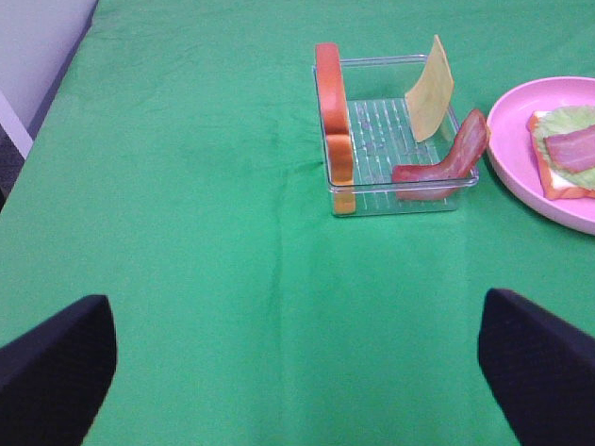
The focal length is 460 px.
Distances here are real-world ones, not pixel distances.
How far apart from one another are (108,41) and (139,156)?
0.244 m

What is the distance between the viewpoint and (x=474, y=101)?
1.774ft

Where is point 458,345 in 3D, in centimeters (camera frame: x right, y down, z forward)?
(12.5, 9.5, 36.8)

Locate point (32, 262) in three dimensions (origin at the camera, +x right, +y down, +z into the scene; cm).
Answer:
(-23.9, 3.5, 42.5)

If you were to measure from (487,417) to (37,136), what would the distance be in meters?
0.524

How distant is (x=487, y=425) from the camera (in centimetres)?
33.3

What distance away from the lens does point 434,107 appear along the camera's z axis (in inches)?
18.82

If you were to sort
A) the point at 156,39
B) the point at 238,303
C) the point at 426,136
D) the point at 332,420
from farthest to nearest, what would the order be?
the point at 156,39 > the point at 426,136 > the point at 238,303 > the point at 332,420

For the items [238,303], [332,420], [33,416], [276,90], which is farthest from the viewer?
[276,90]

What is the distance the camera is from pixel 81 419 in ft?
0.345

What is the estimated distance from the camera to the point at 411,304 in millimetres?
389

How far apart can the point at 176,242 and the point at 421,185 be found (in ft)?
0.748

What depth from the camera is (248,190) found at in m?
0.469

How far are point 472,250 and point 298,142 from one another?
0.212 metres

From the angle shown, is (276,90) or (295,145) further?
(276,90)

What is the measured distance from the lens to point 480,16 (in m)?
0.649

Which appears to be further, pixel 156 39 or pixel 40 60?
pixel 156 39

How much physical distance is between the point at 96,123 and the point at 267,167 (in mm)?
216

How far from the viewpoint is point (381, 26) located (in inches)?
25.27

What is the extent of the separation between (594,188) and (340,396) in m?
0.296

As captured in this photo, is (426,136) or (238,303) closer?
(238,303)

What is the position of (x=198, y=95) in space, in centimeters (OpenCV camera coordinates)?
(-12.1, -15.6, 56.3)

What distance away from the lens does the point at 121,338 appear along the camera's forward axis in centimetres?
38.0
